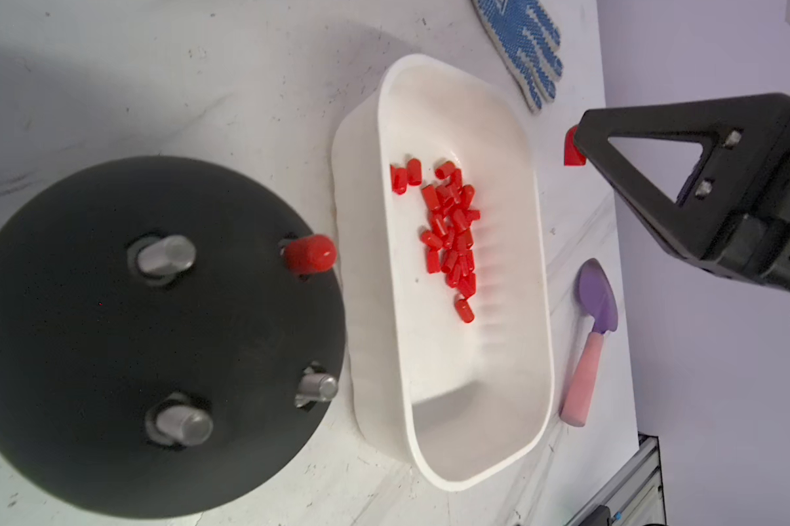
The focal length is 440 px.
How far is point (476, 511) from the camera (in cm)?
37.7
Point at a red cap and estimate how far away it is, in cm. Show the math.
Location: (311, 254)
Edge pixels: (285, 261), (335, 249)
Size in pixels = √((335 - 285)² + (261 - 249)²) = 51 px
Real size ≈ 1.6 cm
Depth = focal length · real size / size in pixels = 440 · 1.6 / 51 = 13.8 cm
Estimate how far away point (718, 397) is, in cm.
63.6
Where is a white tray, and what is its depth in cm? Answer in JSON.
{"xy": [450, 382], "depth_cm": 36.1}
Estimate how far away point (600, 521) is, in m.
0.52
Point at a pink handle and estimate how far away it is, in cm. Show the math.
Location: (577, 399)
Edge pixels: (571, 424), (594, 331)
Size in pixels = √((594 - 571)² + (424 - 331)²) = 96 px
Real size ≈ 10.4 cm
Depth = focal length · real size / size in pixels = 440 · 10.4 / 96 = 47.7 cm
